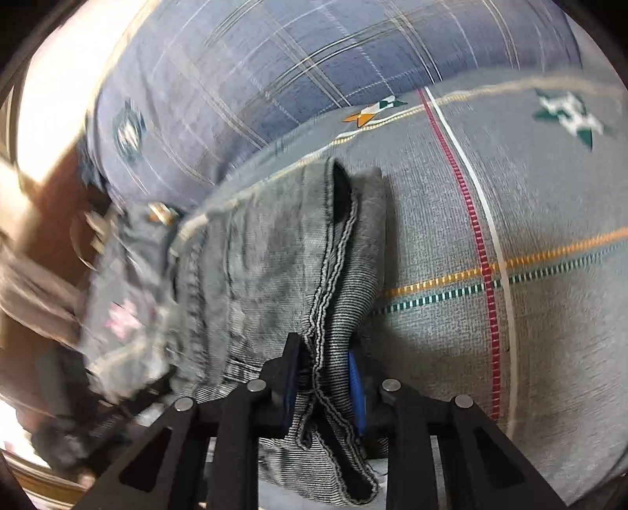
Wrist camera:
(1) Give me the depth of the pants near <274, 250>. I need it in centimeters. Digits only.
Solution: 14.8
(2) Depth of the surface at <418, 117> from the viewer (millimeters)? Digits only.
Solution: 207
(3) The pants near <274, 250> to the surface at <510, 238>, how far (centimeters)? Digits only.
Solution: 15.0
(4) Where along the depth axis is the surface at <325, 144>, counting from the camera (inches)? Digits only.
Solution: 11.1
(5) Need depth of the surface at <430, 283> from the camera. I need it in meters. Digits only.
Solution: 0.133
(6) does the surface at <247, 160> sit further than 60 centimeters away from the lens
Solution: no
